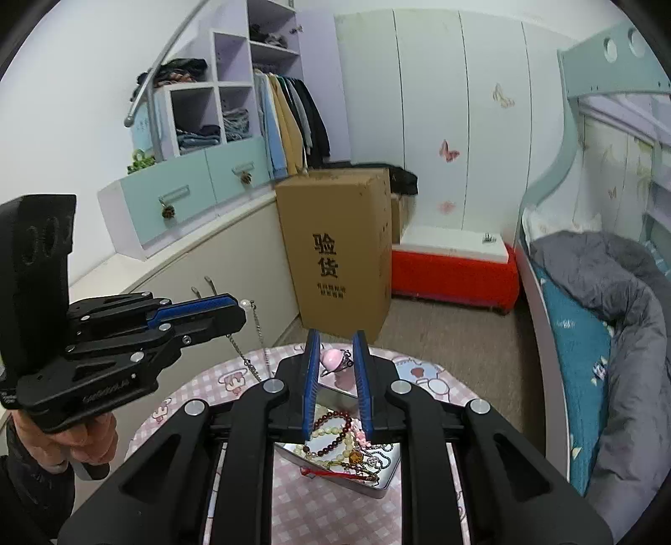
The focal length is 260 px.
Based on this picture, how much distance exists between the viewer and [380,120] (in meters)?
1.360

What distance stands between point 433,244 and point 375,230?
1.685 feet

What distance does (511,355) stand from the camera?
107.9 centimetres

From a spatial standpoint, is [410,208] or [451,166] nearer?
[451,166]

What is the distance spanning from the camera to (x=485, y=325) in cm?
129.5

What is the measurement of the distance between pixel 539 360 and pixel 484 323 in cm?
41.9

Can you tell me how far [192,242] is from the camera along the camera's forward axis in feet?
2.561

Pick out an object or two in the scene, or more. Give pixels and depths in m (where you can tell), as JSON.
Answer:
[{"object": "silver metal box", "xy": [379, 486]}, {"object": "tall cardboard box", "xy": [340, 247], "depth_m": 1.108}, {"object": "cream cabinet", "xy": [176, 272], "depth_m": 0.730}, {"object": "pink pendant", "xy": [331, 361], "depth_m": 0.124}, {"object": "pink checked round table", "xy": [210, 386], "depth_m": 0.365}, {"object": "red bench", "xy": [453, 268], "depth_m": 1.298}]

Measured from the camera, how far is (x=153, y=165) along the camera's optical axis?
0.655m

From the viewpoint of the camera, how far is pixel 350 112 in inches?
55.05

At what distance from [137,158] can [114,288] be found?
1.852 ft

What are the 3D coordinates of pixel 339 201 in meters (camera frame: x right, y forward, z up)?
(0.021, 0.982, 0.281)

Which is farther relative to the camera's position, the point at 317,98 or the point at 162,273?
the point at 317,98

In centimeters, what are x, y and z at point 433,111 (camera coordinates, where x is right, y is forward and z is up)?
(57.2, 120.7, 93.4)

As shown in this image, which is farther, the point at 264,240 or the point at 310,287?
the point at 310,287

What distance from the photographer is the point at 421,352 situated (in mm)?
1236

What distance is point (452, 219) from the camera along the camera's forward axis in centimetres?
151.0

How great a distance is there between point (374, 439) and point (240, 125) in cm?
130.4
